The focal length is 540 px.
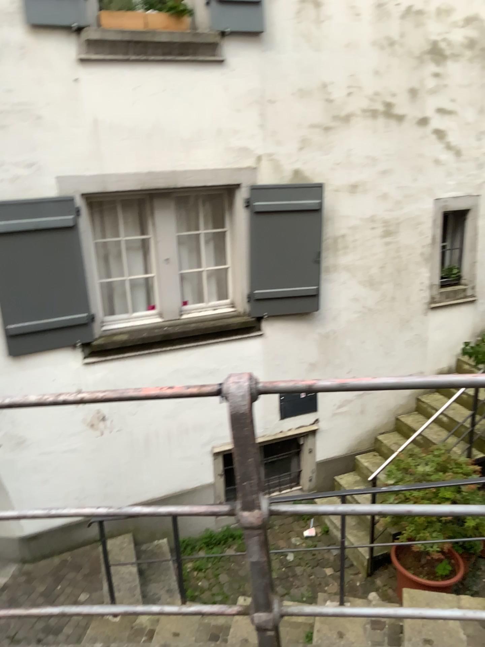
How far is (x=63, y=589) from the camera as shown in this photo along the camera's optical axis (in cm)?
444

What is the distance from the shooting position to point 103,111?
4109 mm

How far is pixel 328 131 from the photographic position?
4.87m

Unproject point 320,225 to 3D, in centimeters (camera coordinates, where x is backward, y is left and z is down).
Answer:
(-500, -72, -90)

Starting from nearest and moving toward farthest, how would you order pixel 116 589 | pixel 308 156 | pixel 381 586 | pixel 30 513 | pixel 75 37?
pixel 30 513 → pixel 381 586 → pixel 75 37 → pixel 116 589 → pixel 308 156

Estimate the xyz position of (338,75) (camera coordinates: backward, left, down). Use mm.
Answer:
(-4773, -846, -2188)

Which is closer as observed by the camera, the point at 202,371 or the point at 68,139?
the point at 68,139

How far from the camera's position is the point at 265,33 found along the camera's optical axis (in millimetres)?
4434

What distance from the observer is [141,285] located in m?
4.84

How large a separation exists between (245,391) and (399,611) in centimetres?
82

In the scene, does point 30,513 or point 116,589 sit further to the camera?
point 116,589

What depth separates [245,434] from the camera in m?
1.19

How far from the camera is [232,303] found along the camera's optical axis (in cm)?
498

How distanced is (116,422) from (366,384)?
3817mm

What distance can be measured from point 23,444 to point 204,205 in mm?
2599

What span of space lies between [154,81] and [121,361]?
2.31 meters

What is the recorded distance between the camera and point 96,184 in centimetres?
424

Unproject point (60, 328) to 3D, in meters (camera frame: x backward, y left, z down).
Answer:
(-4.35, 1.48, 0.06)

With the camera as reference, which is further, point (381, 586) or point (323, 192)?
point (323, 192)

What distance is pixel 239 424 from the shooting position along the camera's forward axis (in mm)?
1188

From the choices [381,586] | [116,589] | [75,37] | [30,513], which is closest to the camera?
[30,513]

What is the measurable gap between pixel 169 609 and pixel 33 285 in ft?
10.6

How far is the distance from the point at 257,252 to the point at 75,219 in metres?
1.59
